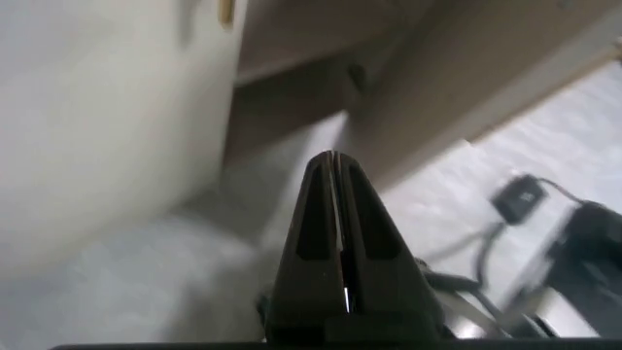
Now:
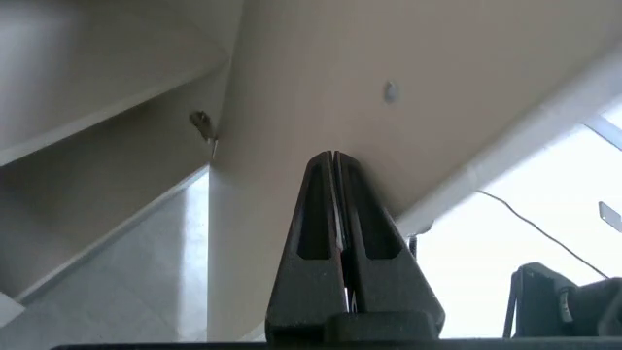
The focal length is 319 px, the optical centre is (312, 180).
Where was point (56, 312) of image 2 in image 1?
[222, 197]
